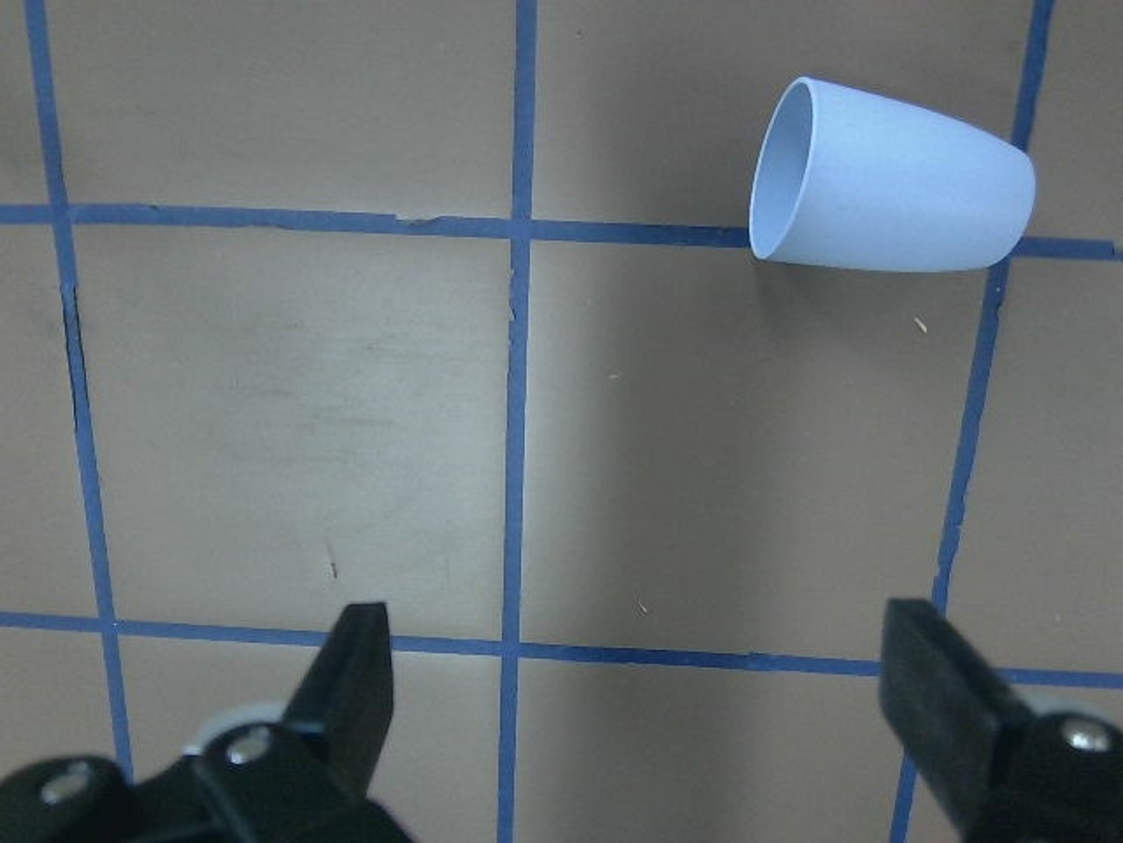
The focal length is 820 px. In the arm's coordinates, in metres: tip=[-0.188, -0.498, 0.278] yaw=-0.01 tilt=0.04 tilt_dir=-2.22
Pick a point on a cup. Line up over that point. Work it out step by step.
Cup: pixel (871, 183)
Going straight down, the gripper lands at: (622, 366)
Gap right in the picture ≈ 0.100 m
Gap up in the picture ≈ 0.087 m
Picture right, in the arm's axes = (cos(yaw), sin(yaw)) = (cos(-0.01), sin(-0.01)) = (1.000, -0.010)
Picture up, in the arm's axes = (-sin(yaw), cos(yaw)) = (0.010, 1.000)
Move = gap right × picture right + gap up × picture up = 0.100 × (1.000, -0.010) + 0.087 × (0.010, 1.000) = (0.101, 0.086) m
Target = tip + move = (-0.188, -0.498) + (0.101, 0.086) = (-0.087, -0.412) m
Distance to move = √(0.101² + 0.086²) = 0.133 m
Already lined up (within 0.02 m)? 0.133 ≥ 0.02, so no
